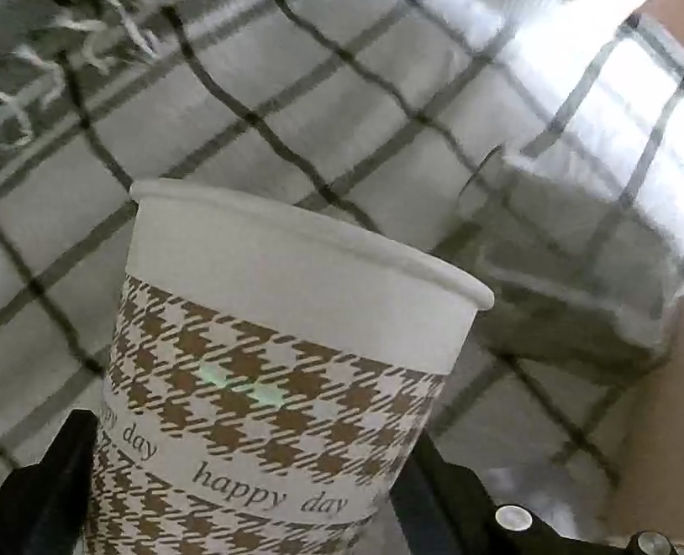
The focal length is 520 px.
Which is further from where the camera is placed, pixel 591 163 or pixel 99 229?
pixel 591 163

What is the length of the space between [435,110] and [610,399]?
0.163 meters

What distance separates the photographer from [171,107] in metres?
0.227

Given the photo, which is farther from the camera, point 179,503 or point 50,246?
point 50,246

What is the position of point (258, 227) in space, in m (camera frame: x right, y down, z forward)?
(-0.013, -0.008, 0.078)

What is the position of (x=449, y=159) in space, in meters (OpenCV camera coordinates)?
(0.053, -0.056, 0.239)

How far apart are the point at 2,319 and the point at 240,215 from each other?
6.85 inches

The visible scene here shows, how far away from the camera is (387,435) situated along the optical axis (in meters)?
0.091

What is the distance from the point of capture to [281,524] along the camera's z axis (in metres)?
0.084

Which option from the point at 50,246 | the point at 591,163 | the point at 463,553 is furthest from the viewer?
the point at 591,163

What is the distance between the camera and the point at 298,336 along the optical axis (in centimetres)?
8.0

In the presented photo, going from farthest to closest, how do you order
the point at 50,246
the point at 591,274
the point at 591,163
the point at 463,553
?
the point at 591,163
the point at 50,246
the point at 591,274
the point at 463,553

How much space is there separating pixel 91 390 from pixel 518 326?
17.5cm

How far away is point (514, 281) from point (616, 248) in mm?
44

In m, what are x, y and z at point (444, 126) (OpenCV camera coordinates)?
(0.052, -0.073, 0.244)

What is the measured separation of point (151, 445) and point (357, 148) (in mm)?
181

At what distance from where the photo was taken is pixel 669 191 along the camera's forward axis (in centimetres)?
25.8

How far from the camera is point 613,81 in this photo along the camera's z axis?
0.902ft

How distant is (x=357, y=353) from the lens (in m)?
0.082

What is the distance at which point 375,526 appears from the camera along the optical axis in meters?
0.191

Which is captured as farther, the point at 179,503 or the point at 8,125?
the point at 8,125

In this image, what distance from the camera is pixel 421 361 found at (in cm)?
9.0

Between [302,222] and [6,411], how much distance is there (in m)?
0.180
